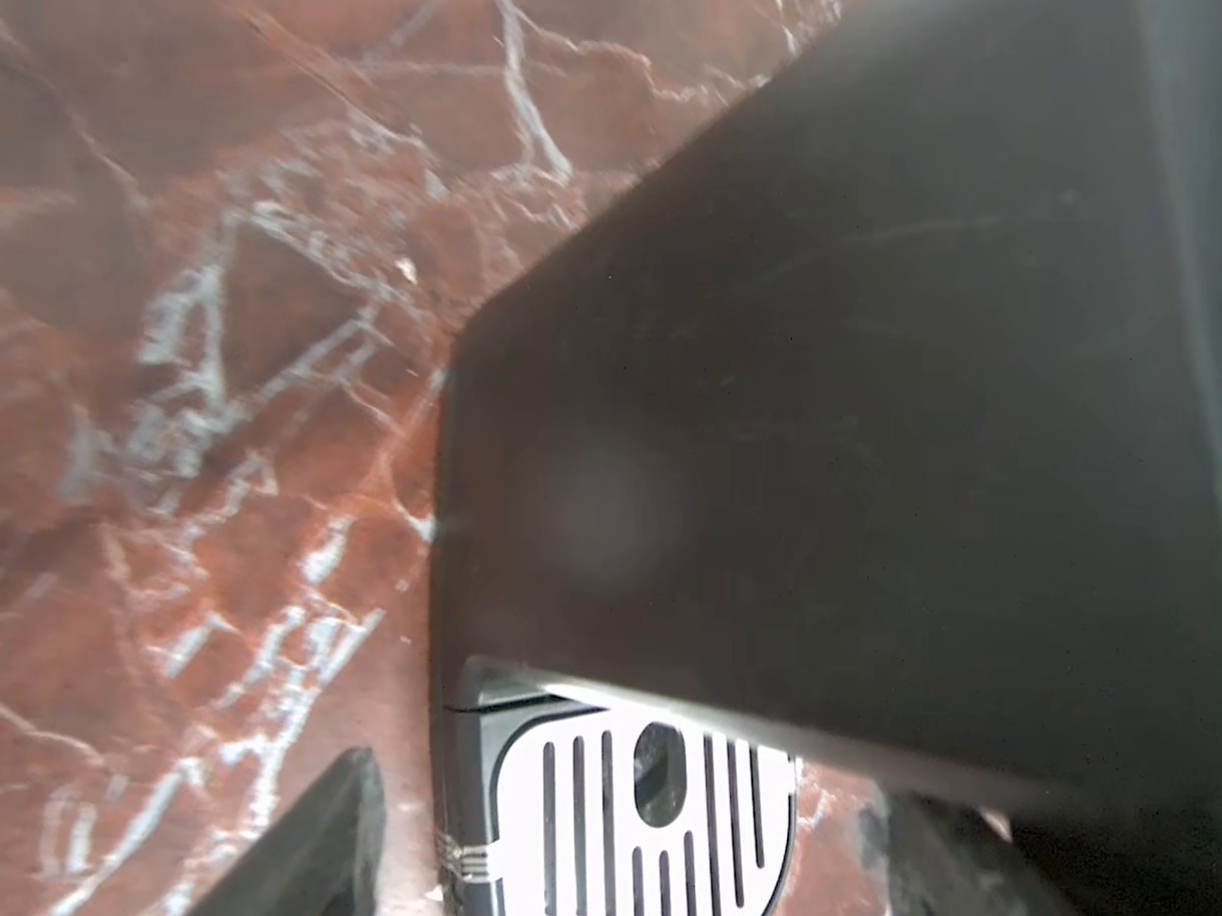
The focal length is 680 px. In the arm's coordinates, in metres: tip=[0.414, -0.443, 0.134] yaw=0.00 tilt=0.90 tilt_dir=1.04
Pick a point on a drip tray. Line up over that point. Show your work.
Drip tray: pixel (640, 841)
Going straight down, the gripper lands at: (409, 690)
Gap right in the picture ≈ 0.049 m
Gap up in the picture ≈ -0.033 m
Picture right, in the arm's axes = (cos(yaw), sin(yaw)) = (cos(0.00), sin(0.00)) = (1.000, 0.000)
Picture up, in the arm's axes = (-sin(yaw), cos(yaw)) = (0.000, 1.000)
Move = gap right * picture right + gap up * picture up = 0.049 * (1.000, 0.000) + (-0.033) * (0.000, 1.000) = (0.049, -0.033) m
Goal = tip + move = (0.414, -0.443) + (0.049, -0.033) = (0.463, -0.476) m
Distance to move = sqrt(0.049^2 + (-0.033)^2) = 0.059 m
Lined up already (within 0.02 m)? 0.059 >= 0.02, so no
